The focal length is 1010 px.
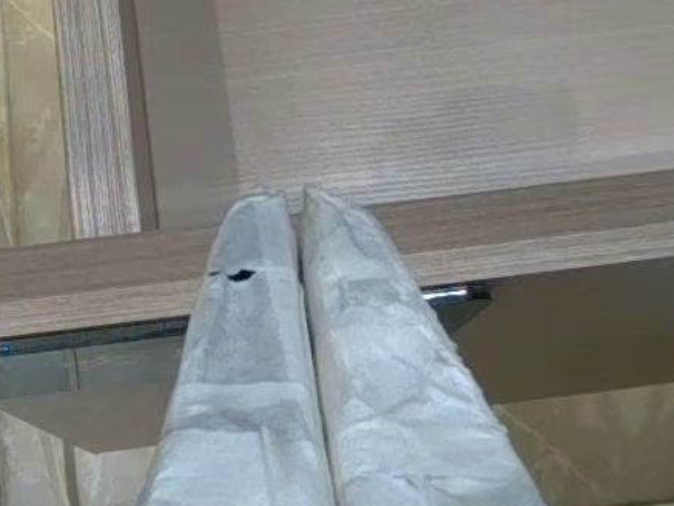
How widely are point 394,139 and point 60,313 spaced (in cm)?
23.1

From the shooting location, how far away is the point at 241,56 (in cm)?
37.8

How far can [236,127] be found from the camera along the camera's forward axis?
36.9 centimetres

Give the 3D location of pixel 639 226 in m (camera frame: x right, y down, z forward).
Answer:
(0.051, -0.004, 0.181)

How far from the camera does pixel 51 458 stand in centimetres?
56.6

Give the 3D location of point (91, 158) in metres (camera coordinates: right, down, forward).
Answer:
(-0.058, -0.022, 0.228)

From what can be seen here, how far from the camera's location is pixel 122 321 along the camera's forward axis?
16.3 centimetres

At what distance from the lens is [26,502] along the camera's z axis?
1.822 ft

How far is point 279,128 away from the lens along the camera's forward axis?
1.220 ft

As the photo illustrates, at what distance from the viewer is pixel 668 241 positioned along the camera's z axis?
7.14 inches

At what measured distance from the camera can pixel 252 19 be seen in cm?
38.4

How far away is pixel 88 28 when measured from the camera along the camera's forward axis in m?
0.239

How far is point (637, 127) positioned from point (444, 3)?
0.086 meters

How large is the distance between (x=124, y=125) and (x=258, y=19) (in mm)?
165

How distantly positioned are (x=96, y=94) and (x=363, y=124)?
6.22 inches

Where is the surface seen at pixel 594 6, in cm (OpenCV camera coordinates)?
(9.6, -9.4, 40.5)
